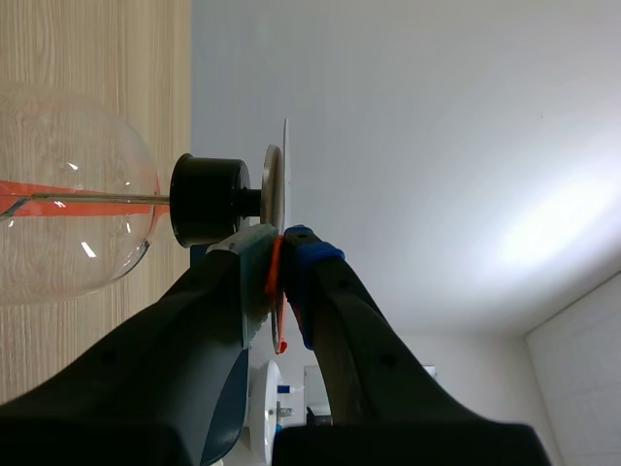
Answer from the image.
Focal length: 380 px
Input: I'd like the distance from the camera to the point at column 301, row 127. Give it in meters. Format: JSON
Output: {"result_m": 1.24}
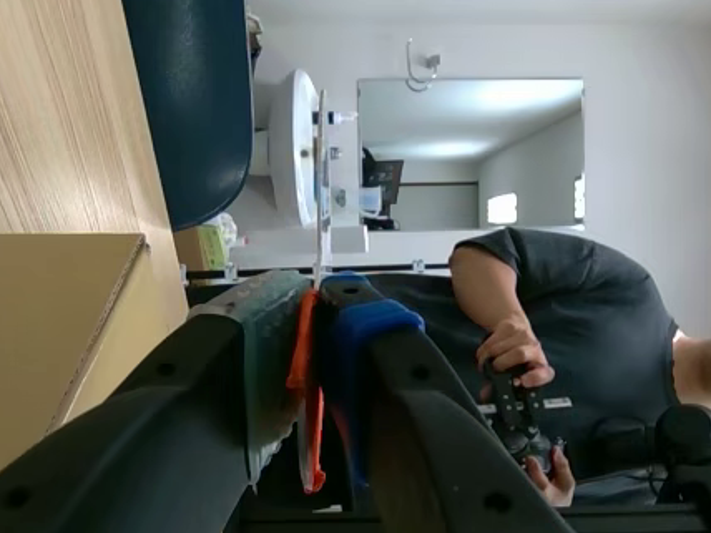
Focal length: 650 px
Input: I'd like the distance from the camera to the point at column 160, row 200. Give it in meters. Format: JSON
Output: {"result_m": 0.56}
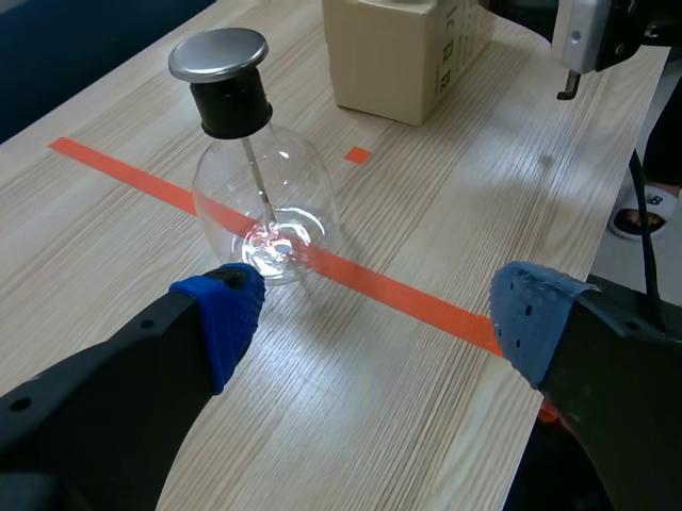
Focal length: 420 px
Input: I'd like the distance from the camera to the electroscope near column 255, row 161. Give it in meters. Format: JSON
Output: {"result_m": 0.24}
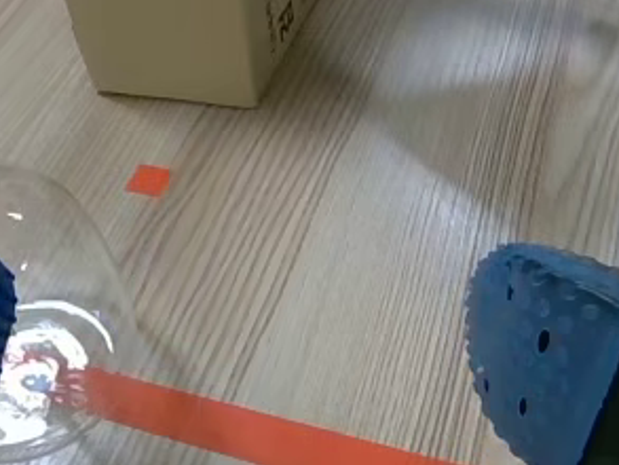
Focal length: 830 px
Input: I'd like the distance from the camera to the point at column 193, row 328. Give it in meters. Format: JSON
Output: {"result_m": 0.33}
